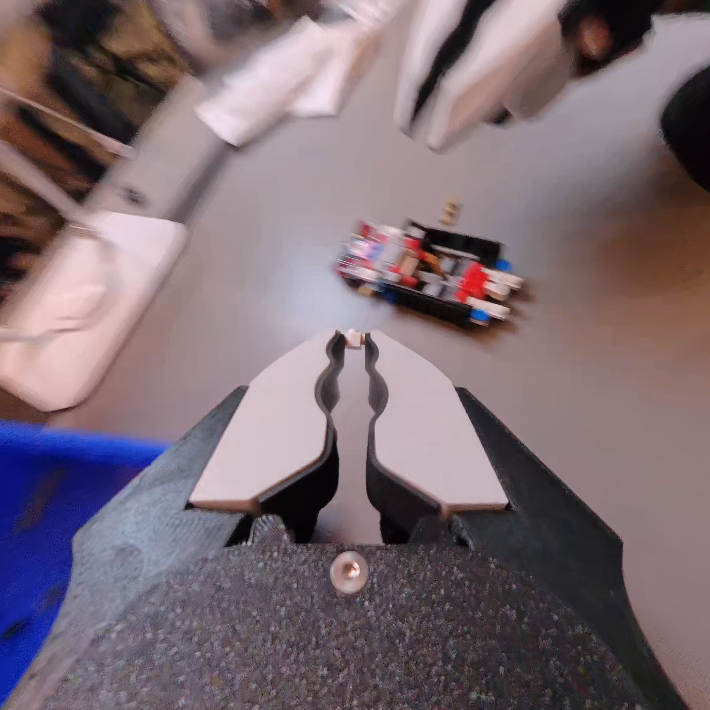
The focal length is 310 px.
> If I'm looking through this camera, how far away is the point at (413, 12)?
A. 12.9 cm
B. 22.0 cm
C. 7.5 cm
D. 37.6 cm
D.
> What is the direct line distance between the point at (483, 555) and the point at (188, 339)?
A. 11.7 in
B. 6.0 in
A.
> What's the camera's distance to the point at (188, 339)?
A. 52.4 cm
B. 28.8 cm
B.
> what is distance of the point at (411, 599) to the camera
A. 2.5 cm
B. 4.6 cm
B.
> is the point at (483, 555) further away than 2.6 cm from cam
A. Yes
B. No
A.
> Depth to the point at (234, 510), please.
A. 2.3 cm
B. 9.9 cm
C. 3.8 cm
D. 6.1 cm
D.
